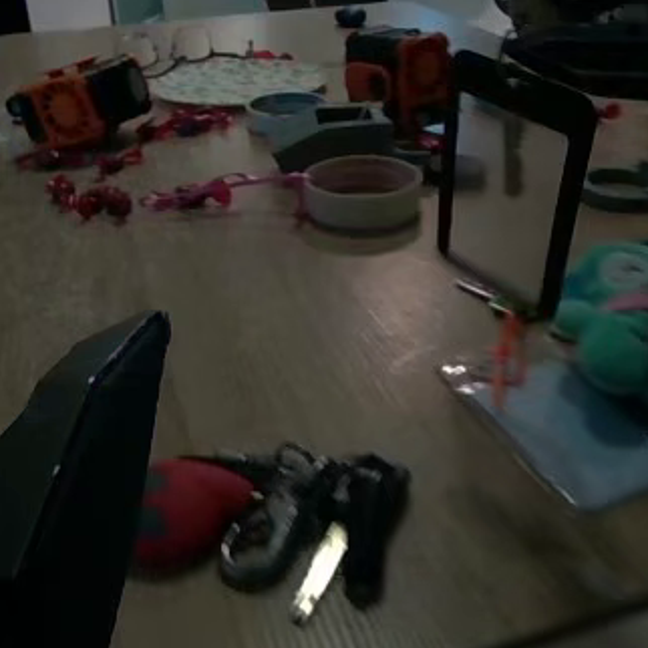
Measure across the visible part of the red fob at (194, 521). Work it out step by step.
True size: about 3.9 cm
Endpoints: (187, 566), (206, 459)
Size in the image = sqrt((206 - 187)^2 + (566 - 459)^2) = 109 px
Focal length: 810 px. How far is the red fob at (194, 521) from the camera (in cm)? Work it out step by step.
Distance from the camera = focal length * true size / size in the image = 810 * 3.9 / 109 = 29.0 cm
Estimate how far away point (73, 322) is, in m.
0.429
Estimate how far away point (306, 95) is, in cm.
75.5
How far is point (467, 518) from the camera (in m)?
0.306
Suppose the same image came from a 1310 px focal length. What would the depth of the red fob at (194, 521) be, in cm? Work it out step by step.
Distance from the camera = focal length * true size / size in the image = 1310 * 3.9 / 109 = 46.9 cm
